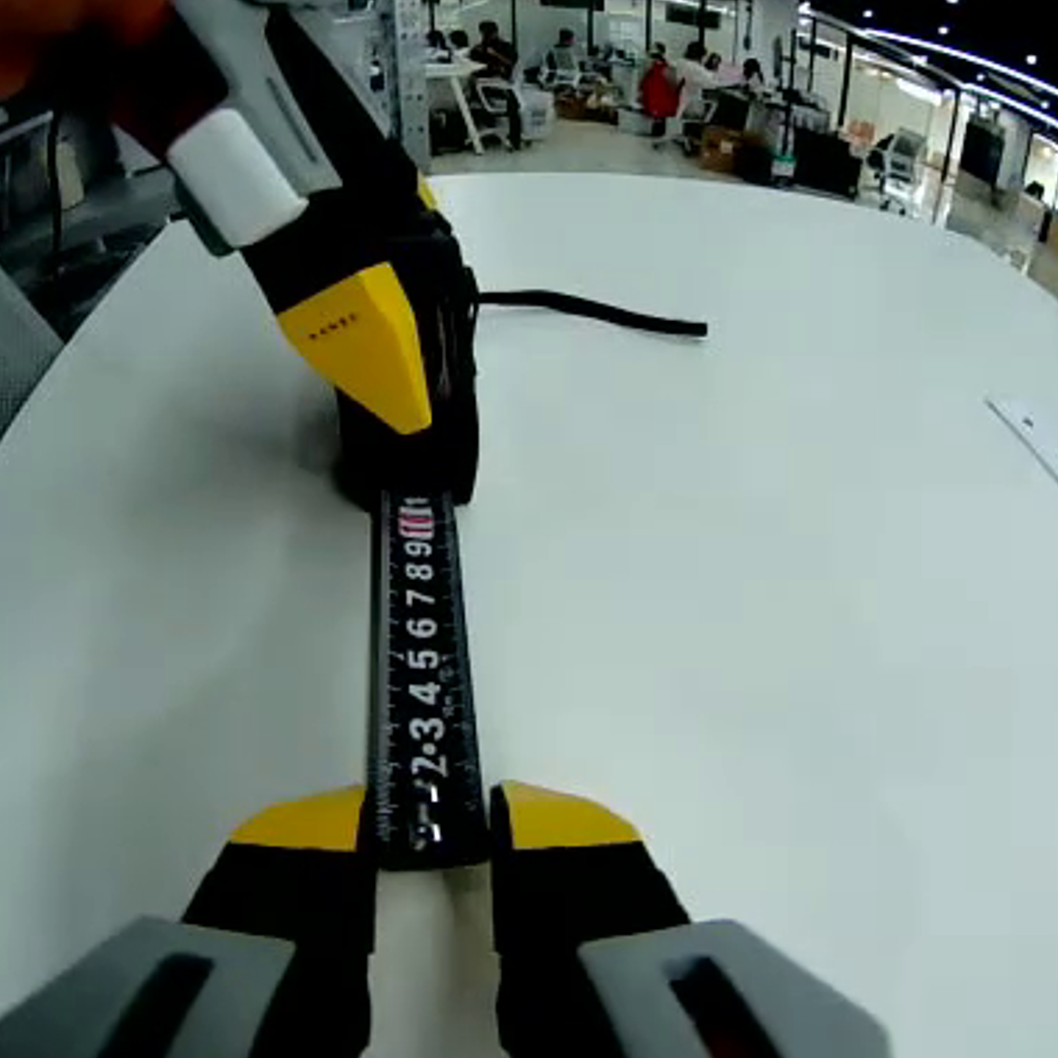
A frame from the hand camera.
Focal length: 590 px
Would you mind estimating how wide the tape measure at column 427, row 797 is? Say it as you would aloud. one inch
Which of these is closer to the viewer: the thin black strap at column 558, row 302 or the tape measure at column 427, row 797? the tape measure
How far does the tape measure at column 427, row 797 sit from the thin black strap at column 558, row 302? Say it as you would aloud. ten inches
